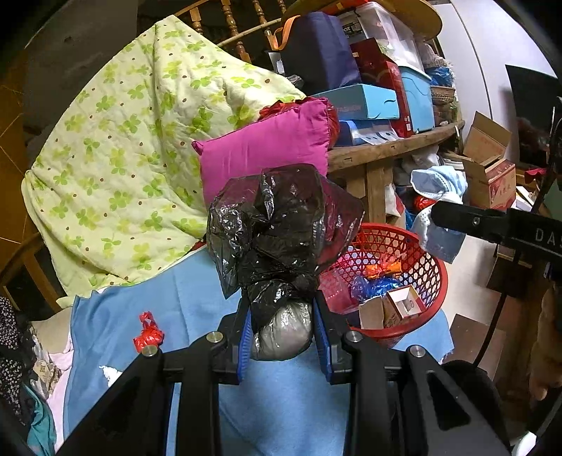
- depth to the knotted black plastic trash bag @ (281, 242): 4 inches
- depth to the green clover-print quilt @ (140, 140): 32 inches
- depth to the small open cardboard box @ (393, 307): 10 inches
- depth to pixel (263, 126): 16 inches
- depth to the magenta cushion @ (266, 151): 16 inches
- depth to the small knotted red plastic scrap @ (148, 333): 16 inches
